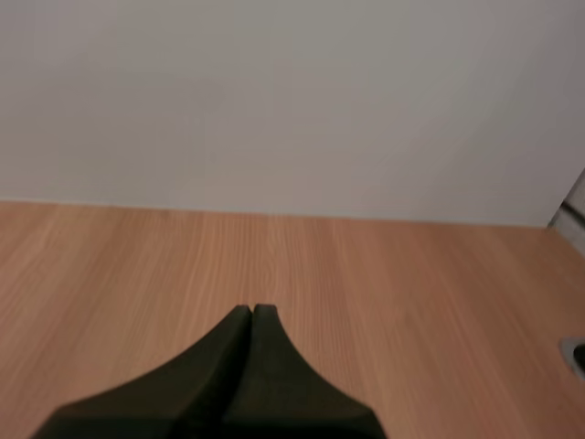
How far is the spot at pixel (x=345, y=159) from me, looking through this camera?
I'd estimate 20.9 in.
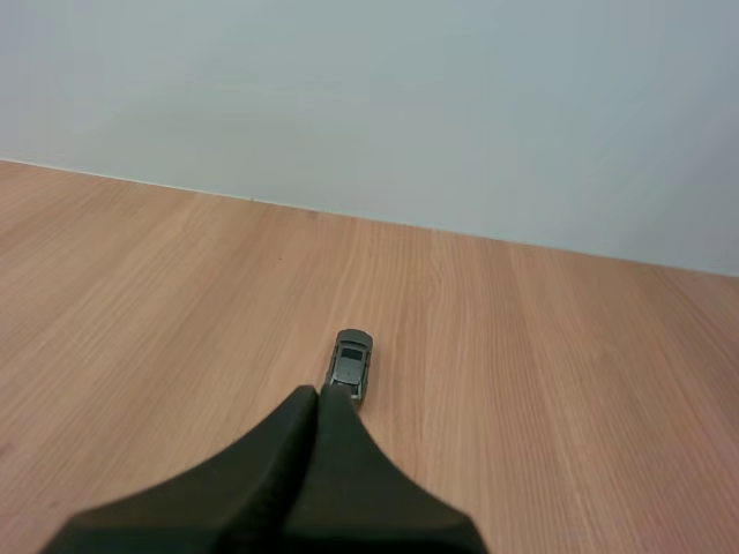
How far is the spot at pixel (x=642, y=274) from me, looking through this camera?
I'd estimate 18.1 in.
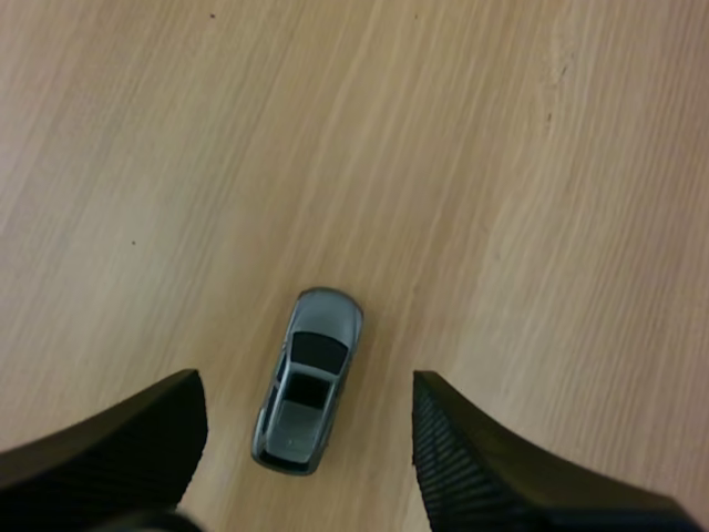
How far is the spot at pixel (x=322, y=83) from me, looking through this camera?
I'd estimate 7.2 in.
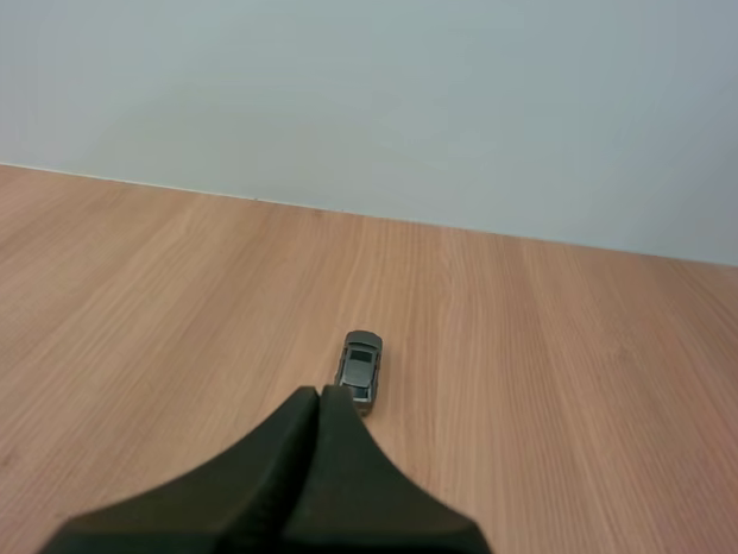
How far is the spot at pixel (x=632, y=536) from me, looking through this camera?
I'd estimate 9.2 in.
